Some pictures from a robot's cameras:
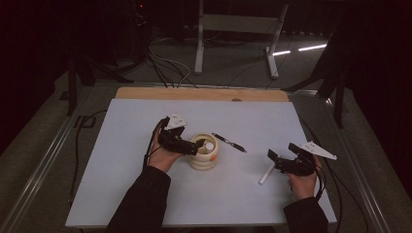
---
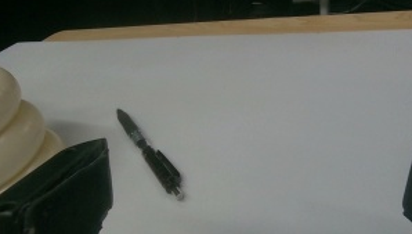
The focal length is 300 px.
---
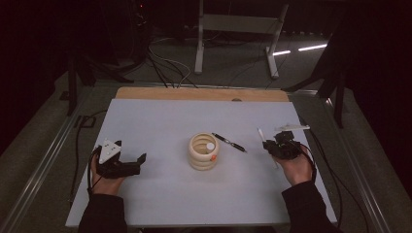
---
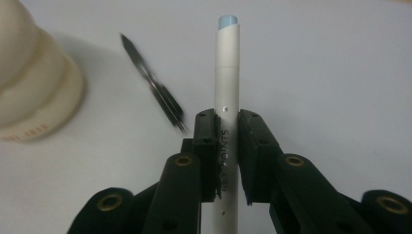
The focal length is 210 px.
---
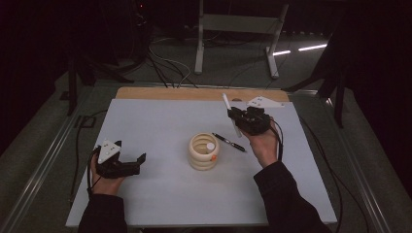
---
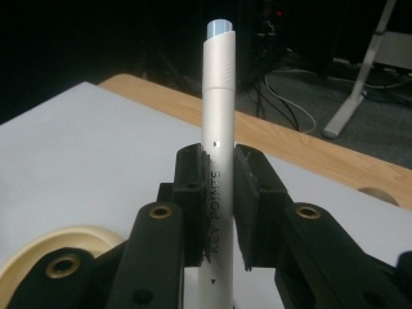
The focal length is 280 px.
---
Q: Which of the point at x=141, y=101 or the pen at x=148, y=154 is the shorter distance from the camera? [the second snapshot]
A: the pen at x=148, y=154
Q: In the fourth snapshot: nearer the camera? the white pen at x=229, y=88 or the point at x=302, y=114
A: the white pen at x=229, y=88
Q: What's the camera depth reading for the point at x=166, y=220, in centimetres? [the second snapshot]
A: 20.1 cm
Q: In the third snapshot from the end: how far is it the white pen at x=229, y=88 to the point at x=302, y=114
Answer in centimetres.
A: 13.9 cm
